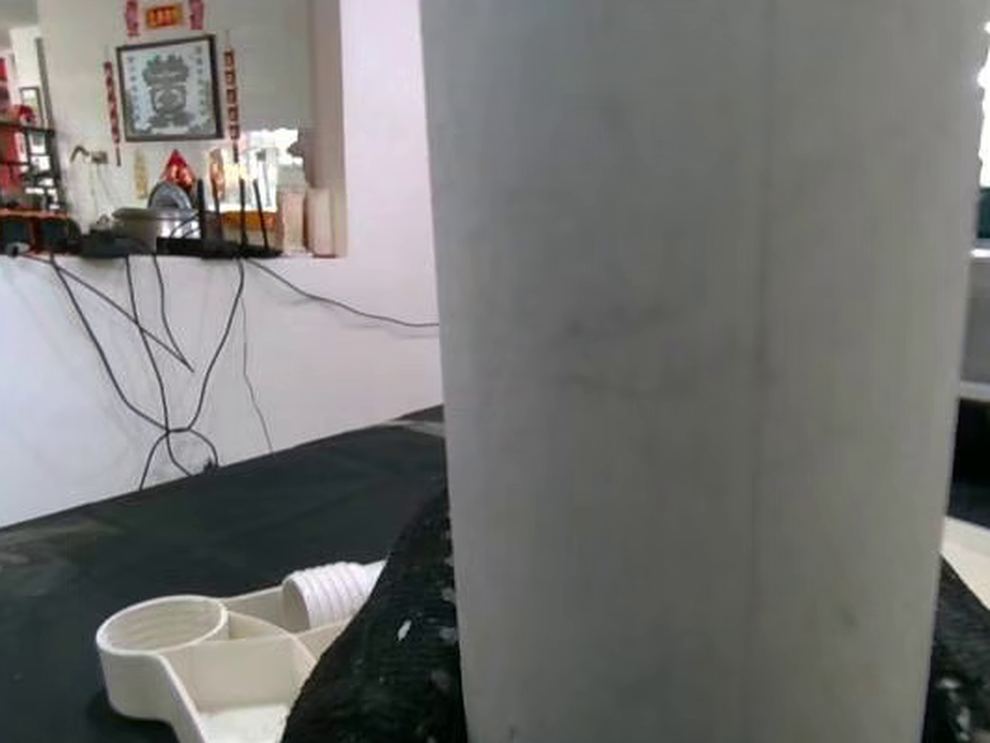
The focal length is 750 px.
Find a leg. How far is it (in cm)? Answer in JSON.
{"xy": [704, 427], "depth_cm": 5.5}
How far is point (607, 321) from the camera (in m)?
0.054
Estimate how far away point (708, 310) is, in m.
0.053
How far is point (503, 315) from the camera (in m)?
0.056
